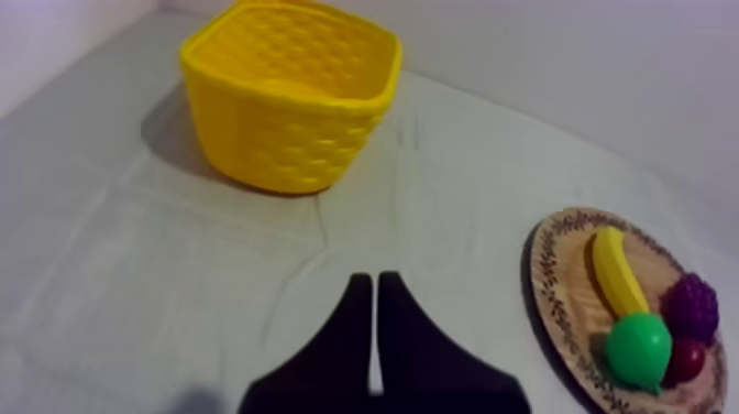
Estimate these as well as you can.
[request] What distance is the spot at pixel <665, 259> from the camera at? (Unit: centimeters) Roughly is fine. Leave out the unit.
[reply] 50
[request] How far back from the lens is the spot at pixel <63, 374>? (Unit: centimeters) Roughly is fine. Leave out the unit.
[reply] 22
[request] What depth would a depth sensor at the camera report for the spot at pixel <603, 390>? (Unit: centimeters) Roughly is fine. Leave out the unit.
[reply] 32
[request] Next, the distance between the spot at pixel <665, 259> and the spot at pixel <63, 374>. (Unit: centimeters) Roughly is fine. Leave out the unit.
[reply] 69
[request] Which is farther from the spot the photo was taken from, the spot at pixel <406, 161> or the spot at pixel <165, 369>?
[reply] spot at pixel <406, 161>
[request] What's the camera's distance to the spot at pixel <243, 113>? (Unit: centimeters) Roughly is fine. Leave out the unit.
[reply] 33
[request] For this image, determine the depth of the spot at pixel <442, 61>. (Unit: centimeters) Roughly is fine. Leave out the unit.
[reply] 67
